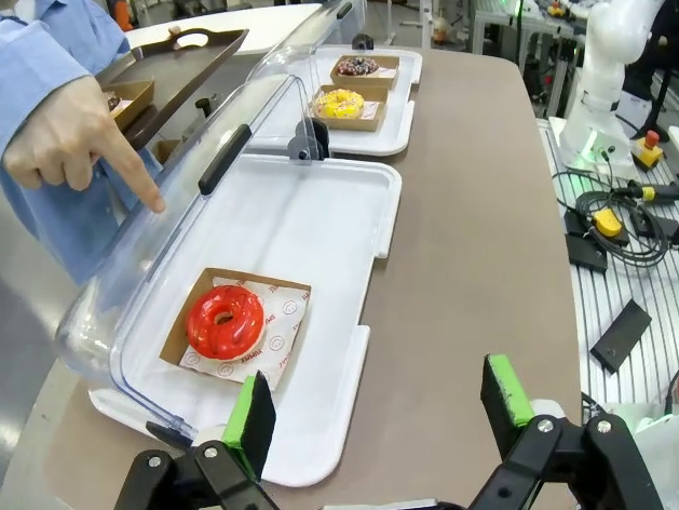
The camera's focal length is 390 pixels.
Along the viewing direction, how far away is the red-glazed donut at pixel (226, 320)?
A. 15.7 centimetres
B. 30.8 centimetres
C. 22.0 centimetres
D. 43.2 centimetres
D.
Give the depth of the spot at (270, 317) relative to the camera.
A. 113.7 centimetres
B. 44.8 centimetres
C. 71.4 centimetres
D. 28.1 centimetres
B.
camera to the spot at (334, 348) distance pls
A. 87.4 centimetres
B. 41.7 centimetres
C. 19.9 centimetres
B.
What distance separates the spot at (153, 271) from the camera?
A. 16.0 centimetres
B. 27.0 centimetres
B.
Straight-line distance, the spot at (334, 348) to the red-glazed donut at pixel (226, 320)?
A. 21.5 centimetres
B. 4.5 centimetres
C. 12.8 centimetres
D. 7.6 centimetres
C.
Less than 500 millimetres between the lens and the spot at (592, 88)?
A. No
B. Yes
A.
